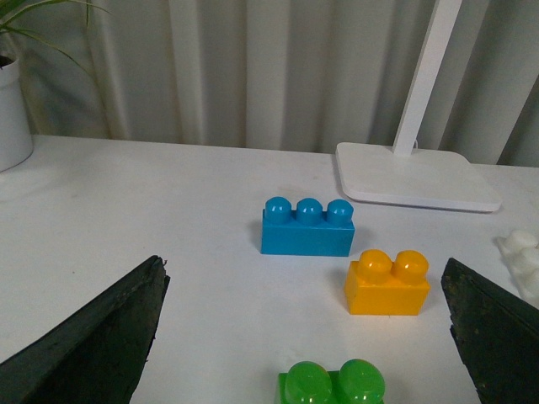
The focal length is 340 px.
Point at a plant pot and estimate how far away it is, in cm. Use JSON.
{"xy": [13, 109], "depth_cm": 46.7}
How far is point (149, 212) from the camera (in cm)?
41.9
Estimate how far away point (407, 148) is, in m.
0.546
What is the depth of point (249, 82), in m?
0.593
